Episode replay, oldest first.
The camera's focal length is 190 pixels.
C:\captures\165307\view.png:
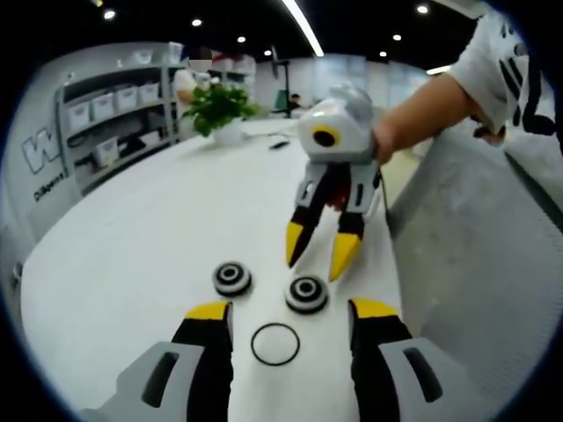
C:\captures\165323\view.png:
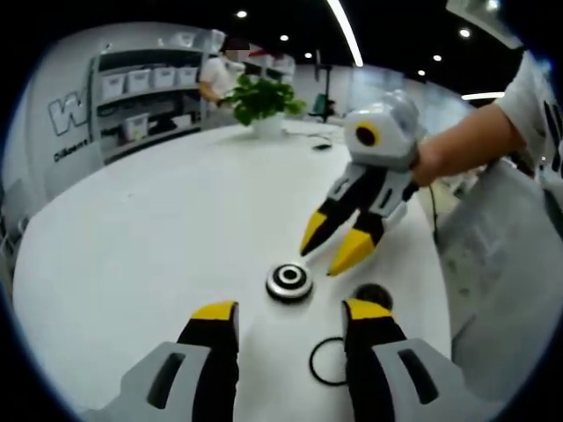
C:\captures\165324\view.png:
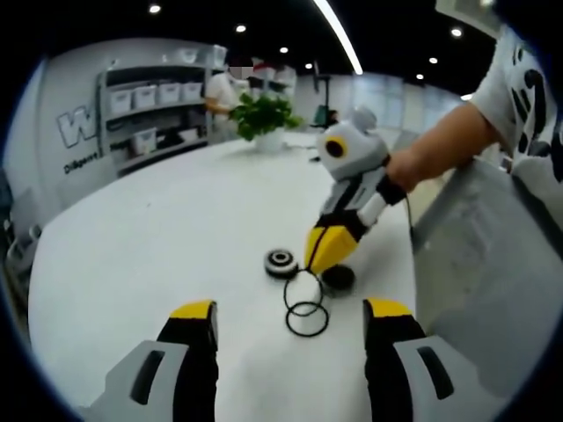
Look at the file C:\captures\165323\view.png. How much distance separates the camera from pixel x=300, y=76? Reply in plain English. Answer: The z-distance from the camera to pixel x=300, y=76 is 4289 mm.
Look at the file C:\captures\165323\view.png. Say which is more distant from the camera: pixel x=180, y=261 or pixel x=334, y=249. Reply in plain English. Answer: Between pixel x=180, y=261 and pixel x=334, y=249, the greater distance from the camera belongs to pixel x=334, y=249.
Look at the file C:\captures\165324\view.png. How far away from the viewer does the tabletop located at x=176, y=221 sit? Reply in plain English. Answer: The camera depth at the tabletop located at x=176, y=221 is 337 mm.
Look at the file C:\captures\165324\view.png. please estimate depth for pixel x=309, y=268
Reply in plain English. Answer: The camera sees pixel x=309, y=268 at a depth of 171 mm.
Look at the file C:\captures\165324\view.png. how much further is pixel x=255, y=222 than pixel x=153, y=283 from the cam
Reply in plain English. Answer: The difference in camera distance, pixel x=255, y=222 minus pixel x=153, y=283, is 142 mm.
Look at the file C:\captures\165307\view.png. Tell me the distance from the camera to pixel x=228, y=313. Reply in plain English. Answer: The z-distance from the camera to pixel x=228, y=313 is 92 mm.
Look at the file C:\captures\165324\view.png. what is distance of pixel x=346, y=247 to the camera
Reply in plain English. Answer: Pixel x=346, y=247 sits 166 mm from the camera.
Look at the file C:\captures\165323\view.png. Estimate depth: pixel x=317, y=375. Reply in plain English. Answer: The z-distance from the camera to pixel x=317, y=375 is 101 mm.
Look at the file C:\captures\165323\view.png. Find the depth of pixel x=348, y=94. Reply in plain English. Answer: The depth of pixel x=348, y=94 is 4150 mm.
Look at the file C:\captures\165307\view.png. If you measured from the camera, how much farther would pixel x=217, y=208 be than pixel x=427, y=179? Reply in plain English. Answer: Along the depth axis, pixel x=217, y=208 lies beyond pixel x=427, y=179 by 108 mm.
